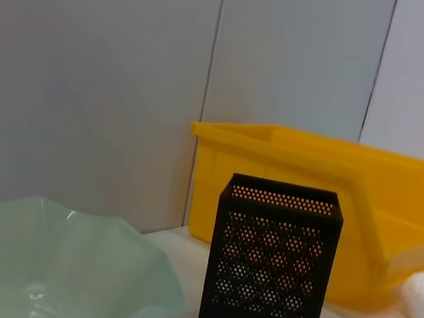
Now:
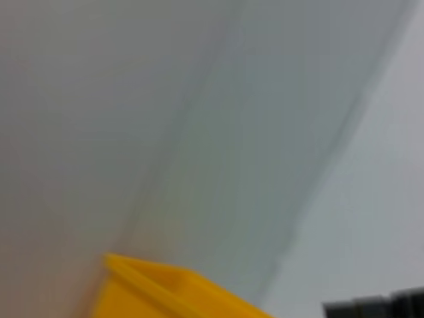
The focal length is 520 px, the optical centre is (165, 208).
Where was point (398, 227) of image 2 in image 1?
out of view
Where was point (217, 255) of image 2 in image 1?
[303, 106]
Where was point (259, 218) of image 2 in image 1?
[340, 58]
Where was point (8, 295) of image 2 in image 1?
[117, 175]
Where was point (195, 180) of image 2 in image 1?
[264, 31]
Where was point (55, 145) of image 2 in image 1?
[122, 23]
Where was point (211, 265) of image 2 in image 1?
[297, 117]
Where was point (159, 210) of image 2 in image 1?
[235, 70]
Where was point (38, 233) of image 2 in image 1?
[128, 114]
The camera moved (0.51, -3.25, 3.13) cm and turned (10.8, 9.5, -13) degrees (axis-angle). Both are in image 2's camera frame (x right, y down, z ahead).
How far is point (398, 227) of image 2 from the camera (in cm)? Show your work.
Same point in image 1: out of view, so can't triangulate
Depth: about 74.8 cm
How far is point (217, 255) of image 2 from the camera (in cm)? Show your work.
Same point in image 1: (303, 106)
Lens distortion: small
Corrected for the turn = (303, 106) rotated by (-10.8, -9.5, 13) degrees = (221, 229)
Disparity in y = 229 - 255 = -26 px
Pixels from centre = 229 - 208 = 21 px
Depth = (focal length * move down - pixels from centre * move ahead) / disparity = (520 * (-3.25) - 21 * 3.13) / (-26) = (-1690 - 65.73) / (-26) = -1755.73 / (-26) = 67.5 cm
